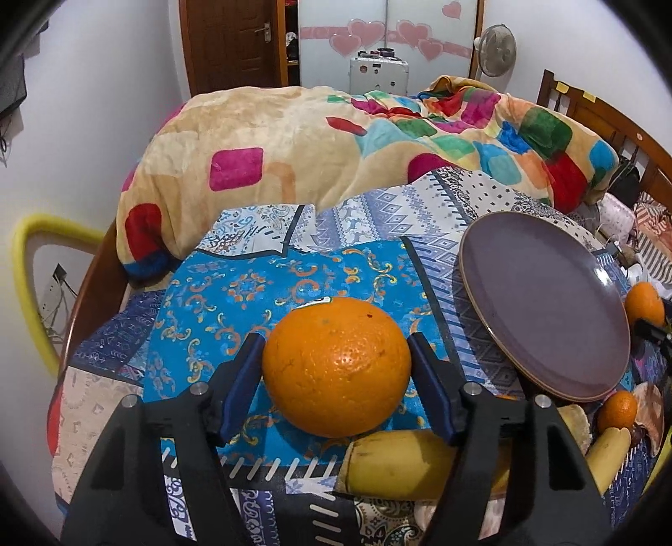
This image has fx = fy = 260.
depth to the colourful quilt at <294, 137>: 0.395 m
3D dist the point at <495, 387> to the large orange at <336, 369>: 0.114 m
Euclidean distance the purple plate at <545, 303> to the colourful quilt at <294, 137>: 0.423 m
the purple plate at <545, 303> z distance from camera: 0.158 m
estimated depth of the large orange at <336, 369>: 0.085 m
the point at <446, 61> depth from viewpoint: 1.359 m
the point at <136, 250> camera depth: 0.377 m
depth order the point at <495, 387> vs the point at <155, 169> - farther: the point at <155, 169>
